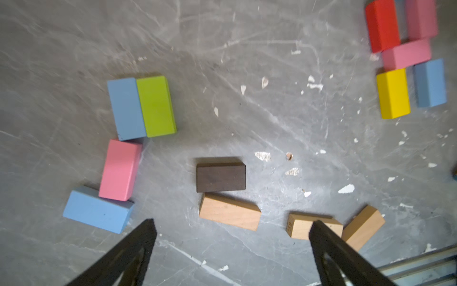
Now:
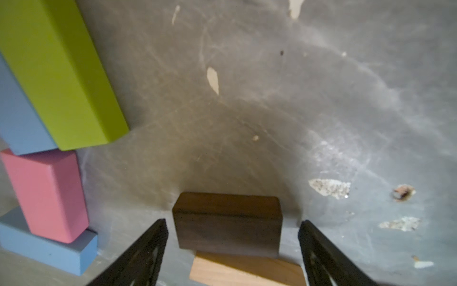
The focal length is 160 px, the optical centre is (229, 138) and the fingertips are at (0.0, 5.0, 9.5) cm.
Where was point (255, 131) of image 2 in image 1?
[232, 131]
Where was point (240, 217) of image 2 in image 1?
[228, 166]
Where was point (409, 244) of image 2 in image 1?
[299, 183]
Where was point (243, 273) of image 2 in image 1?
[229, 205]
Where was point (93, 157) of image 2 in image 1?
[151, 146]
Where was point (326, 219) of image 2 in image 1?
[264, 173]
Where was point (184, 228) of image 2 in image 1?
[201, 177]
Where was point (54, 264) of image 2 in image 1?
[102, 224]
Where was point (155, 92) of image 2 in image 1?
[192, 115]
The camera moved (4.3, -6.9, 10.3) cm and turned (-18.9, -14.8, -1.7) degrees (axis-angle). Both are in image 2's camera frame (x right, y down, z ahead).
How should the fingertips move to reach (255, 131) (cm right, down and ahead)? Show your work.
Same point in image 1: (232, 131)
Lens distortion: small
Corrected for the turn = (232, 131) rotated by (18.9, 14.8, 1.7) degrees = (278, 74)
Parallax in y = 74 - 131 = -57 px
Pixels from centre = 74 - 138 = -64 px
Depth = (focal length × move down - pixels from centre × move ahead) / parallax = (160 × (-6.9) - (-64) × 10.3) / (-57) = (-1104 - (-659.2)) / (-57) = -444.8 / (-57) = 7.8 cm
Right of the camera = (x - centre x) × depth / focal length = (255 - 229) × 7.8 / 160 = 1.3 cm
Down from the camera = (y - centre y) × depth / focal length = (131 - 138) × 7.8 / 160 = -0.3 cm
From the fingertips = (right, down, depth) - fingertips = (1.3, -0.3, 7.8) - (0.0, 5.0, 9.5) = (1.3, -5.3, -1.7) cm
Between the fingers? no
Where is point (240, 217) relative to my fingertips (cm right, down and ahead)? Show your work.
Same point in image 1: (228, 166)
Lens distortion: small
Corrected for the turn = (228, 166) rotated by (18.9, 14.8, 1.7) degrees = (270, 113)
Parallax in y = 113 - 217 = -104 px
Pixels from centre = 113 - 138 = -25 px
Depth = (focal length × move down - pixels from centre × move ahead) / parallax = (160 × (-6.9) - (-25) × 10.3) / (-104) = (-1104 - (-257.5)) / (-104) = -846.5 / (-104) = 8.1 cm
Right of the camera ≈ 0.5 cm
Down from the camera ≈ 3.8 cm
From the fingertips = (right, down, depth) - fingertips = (0.5, 3.8, 8.1) - (0.0, 5.0, 9.5) = (0.5, -1.2, -1.4) cm
Between the fingers? maybe
